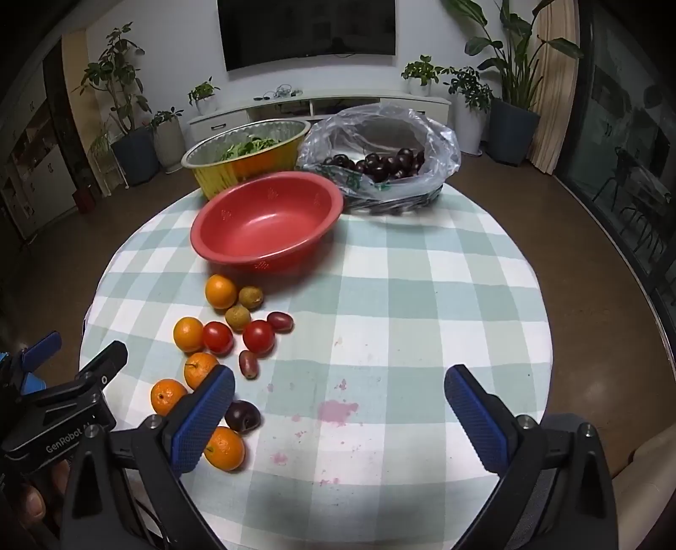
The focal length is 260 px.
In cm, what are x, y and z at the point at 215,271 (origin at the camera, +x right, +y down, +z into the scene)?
(-16.4, -2.9, 31.5)

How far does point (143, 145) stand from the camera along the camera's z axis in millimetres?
1505

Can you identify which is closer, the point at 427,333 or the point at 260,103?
the point at 427,333

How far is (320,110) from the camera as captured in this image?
1.659m

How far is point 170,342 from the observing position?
250 millimetres

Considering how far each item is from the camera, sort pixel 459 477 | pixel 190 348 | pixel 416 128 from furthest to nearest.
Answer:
1. pixel 416 128
2. pixel 190 348
3. pixel 459 477

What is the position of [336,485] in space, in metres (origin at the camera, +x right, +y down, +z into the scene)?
(-0.002, 0.151, 0.163)

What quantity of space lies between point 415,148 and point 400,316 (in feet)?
1.090

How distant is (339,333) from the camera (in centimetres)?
25.3

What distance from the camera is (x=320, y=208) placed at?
34.4cm

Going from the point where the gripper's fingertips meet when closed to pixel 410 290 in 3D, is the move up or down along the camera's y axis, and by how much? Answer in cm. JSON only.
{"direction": "up", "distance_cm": 4.0}

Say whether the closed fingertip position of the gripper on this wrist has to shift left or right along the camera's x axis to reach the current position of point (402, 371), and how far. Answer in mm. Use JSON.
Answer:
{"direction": "right", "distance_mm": 57}

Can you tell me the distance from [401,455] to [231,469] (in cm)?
13.9

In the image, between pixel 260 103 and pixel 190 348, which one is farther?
pixel 260 103

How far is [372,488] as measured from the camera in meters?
0.160

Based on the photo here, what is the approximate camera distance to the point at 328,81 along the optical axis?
157.7 centimetres

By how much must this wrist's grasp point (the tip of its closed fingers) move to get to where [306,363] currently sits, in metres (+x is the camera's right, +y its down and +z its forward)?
(-0.031, 0.029, 0.104)

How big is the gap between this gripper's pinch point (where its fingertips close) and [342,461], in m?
0.109

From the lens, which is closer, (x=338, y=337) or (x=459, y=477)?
(x=459, y=477)

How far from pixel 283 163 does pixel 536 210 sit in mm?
1688

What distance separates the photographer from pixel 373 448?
183 millimetres

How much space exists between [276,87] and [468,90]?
5.008 feet

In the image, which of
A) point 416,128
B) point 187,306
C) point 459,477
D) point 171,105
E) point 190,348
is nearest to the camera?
point 459,477

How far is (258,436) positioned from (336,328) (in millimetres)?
129

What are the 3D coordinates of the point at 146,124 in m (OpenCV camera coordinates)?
(-1.705, -1.493, 1.435)

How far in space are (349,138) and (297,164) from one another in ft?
0.401

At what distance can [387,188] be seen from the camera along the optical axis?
0.307 metres
